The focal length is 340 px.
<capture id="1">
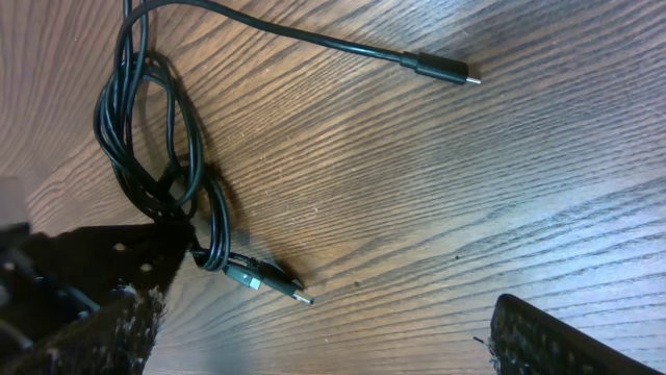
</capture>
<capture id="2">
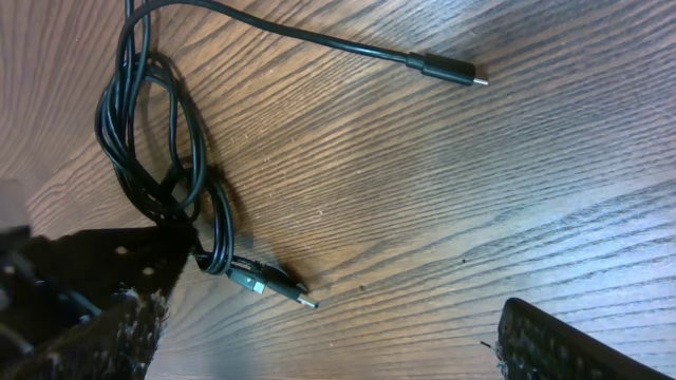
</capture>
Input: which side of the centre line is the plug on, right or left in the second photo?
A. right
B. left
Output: A
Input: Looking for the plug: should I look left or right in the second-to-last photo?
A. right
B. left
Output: A
